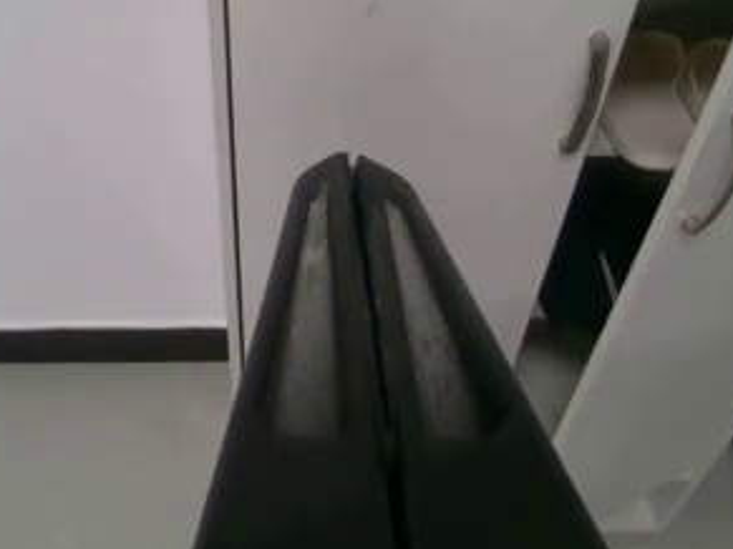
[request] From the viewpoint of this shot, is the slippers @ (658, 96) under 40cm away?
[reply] no
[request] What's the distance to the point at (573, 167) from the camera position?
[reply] 52.8cm
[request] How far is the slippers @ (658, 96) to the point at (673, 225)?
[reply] 17.8cm
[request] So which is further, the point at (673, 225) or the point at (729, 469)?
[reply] the point at (729, 469)
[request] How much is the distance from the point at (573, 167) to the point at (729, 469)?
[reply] 66.0cm
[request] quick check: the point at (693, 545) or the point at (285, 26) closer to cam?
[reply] the point at (285, 26)
